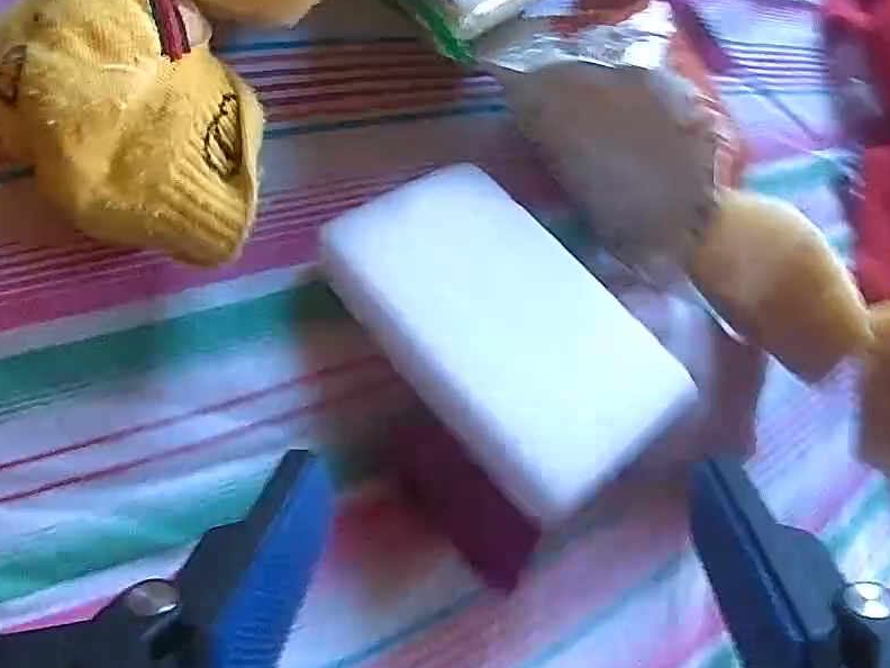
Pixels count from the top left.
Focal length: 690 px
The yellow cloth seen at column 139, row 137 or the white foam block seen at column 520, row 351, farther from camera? the white foam block
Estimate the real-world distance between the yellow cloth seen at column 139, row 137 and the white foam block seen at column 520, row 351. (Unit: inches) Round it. 4 in
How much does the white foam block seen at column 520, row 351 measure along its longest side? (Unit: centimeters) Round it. 10 cm
